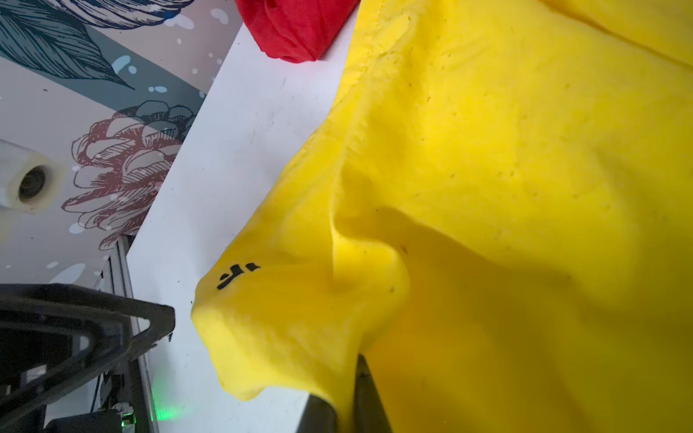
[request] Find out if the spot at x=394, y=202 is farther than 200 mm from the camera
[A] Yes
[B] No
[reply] [B]
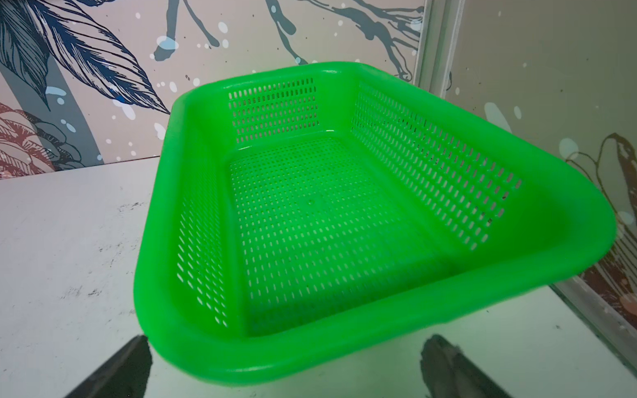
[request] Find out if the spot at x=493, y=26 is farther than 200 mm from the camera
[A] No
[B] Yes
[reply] [B]
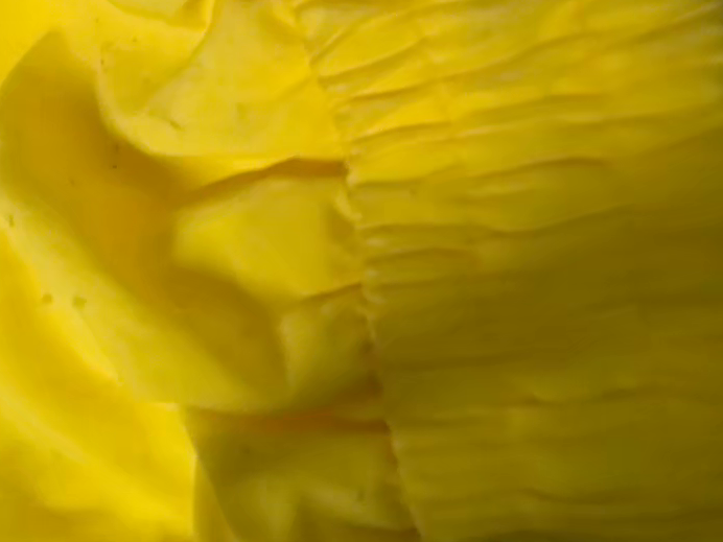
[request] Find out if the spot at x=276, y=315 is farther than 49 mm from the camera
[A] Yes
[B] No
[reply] [A]
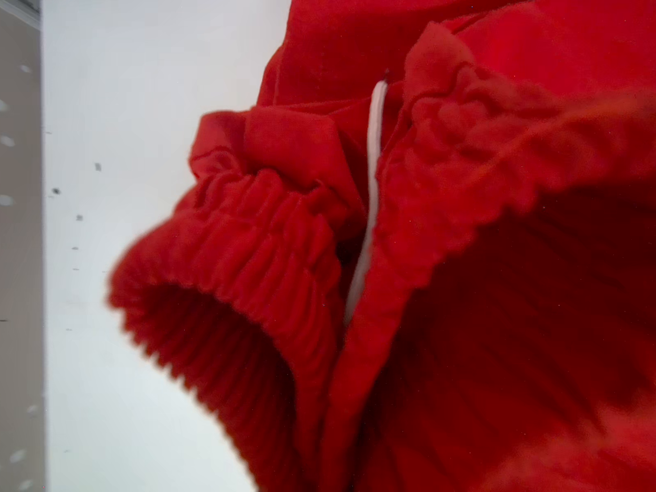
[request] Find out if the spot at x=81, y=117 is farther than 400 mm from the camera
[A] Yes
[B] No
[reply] [B]
